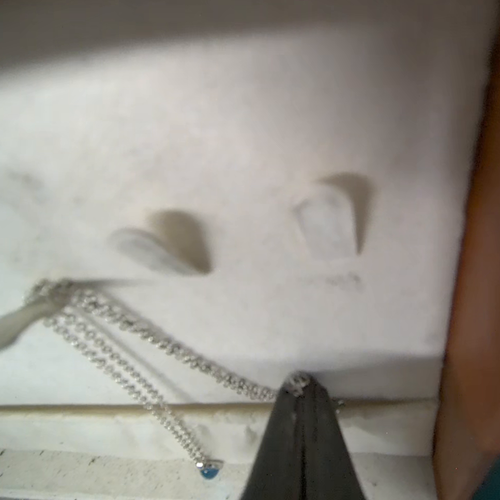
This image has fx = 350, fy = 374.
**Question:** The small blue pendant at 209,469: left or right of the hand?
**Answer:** From what I can see, left.

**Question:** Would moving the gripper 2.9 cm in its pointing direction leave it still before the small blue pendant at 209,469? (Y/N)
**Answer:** N

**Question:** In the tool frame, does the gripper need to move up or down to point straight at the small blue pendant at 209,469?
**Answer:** It's down.

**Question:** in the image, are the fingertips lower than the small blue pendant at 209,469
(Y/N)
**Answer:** N.

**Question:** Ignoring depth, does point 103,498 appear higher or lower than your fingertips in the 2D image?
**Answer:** In the 2D image, point 103,498 appears lower than the fingertips.

